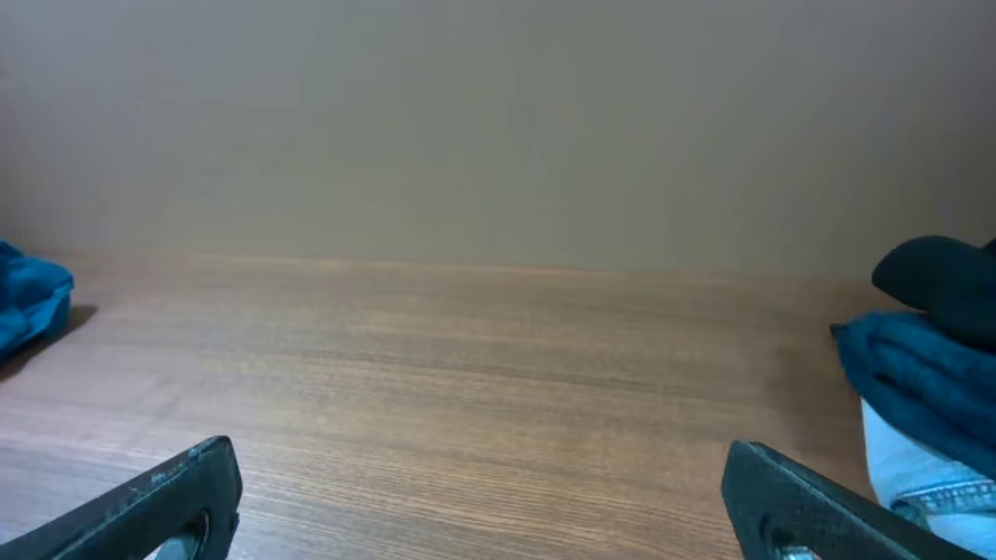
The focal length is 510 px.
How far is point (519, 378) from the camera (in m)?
0.430
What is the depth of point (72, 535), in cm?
5.8
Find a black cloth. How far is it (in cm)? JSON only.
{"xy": [936, 273], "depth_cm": 33.1}
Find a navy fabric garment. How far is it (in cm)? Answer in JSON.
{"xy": [922, 375], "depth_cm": 28.8}
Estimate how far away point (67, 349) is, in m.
0.522
